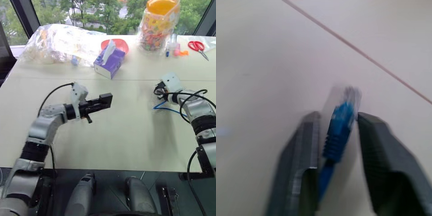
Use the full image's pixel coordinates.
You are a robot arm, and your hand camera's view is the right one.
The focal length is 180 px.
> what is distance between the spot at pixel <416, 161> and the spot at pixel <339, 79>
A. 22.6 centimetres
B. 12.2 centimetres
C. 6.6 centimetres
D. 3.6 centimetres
C
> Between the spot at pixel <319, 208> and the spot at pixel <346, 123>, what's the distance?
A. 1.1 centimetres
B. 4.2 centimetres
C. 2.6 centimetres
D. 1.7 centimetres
B
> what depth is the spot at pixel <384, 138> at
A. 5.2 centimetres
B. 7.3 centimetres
B
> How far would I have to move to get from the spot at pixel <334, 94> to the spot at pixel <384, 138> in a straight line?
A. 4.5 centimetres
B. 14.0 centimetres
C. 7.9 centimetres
A
